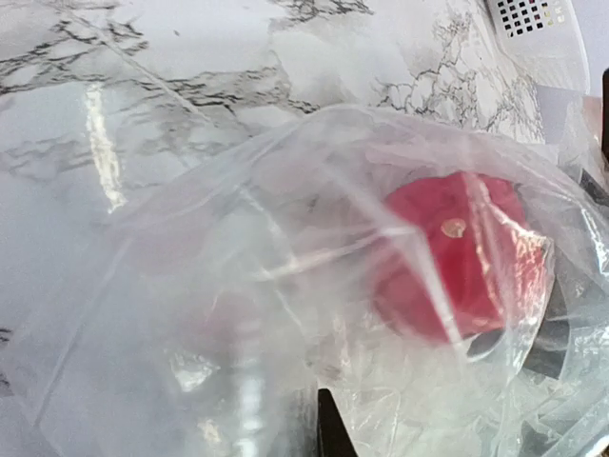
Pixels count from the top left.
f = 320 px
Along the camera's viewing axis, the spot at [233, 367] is 9.4 cm out.
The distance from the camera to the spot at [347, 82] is 12.9 cm.
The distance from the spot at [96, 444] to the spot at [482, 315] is 13.5 cm.
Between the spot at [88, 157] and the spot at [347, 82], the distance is 10.6 cm.
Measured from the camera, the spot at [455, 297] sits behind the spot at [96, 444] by 3.8 cm.
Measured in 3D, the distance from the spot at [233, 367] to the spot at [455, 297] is 7.9 cm.
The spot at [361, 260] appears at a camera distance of 11.9 cm.
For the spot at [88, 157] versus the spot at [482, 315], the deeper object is the spot at [482, 315].
